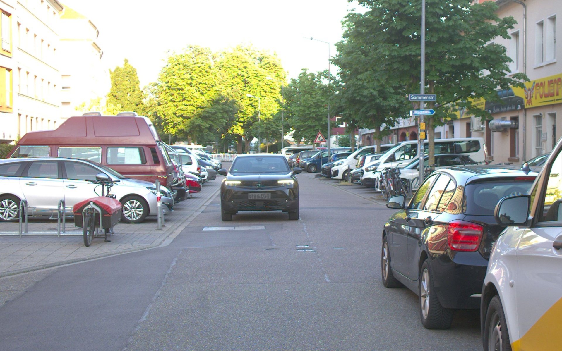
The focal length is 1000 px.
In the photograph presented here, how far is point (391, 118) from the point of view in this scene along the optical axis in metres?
49.2

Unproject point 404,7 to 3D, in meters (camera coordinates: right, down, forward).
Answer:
(4.01, -5.23, 32.11)

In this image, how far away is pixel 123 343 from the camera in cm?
825

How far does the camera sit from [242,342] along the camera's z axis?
8257 mm

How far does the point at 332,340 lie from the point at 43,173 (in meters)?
16.3

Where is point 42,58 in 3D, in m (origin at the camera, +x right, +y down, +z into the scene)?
(-17.03, -8.11, 72.32)

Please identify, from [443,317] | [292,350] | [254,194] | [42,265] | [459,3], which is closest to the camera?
[292,350]

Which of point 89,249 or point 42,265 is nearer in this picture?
point 42,265

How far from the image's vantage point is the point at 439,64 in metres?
33.1

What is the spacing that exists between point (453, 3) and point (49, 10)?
4993 cm

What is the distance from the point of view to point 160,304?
408 inches

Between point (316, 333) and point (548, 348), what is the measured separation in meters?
3.75

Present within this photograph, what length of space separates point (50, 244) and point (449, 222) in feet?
32.6

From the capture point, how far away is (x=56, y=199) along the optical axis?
22.1 metres

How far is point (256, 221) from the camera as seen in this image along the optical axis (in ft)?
73.1

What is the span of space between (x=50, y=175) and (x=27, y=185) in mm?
540

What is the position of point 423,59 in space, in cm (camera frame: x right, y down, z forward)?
(488, -379, 3394)

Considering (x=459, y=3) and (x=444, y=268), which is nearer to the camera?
(x=444, y=268)

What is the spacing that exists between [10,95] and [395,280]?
53958 mm

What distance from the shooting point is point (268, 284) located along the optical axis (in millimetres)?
11881

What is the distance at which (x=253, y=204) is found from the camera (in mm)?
22423

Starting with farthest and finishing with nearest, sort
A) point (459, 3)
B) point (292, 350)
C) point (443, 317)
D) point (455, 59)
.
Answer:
point (455, 59), point (459, 3), point (443, 317), point (292, 350)

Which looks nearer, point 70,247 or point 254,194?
point 70,247
